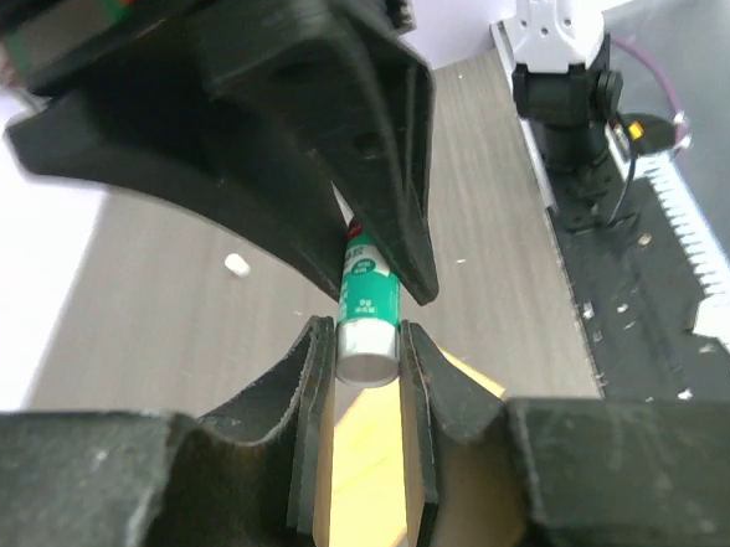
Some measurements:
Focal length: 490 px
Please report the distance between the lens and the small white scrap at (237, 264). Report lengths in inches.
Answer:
25 inches
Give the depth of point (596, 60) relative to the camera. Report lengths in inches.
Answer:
16 inches
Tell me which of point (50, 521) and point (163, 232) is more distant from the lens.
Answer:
point (163, 232)
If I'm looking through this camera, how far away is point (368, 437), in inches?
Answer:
18 inches
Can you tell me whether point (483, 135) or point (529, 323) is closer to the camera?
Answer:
point (529, 323)
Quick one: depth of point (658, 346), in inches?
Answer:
15 inches
